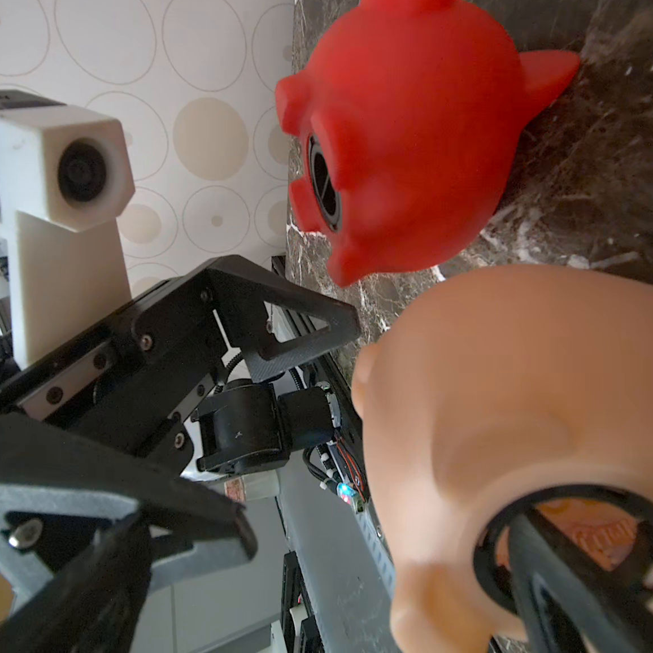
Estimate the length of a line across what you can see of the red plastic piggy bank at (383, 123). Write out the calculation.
Real size ≈ 10.2 cm
Opposite edges: (300, 72), (500, 196)
Size in the image = sqrt((500 - 300)^2 + (196 - 72)^2) = 235 px
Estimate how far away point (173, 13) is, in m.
0.465
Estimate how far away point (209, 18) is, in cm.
48.1
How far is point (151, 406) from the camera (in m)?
0.168
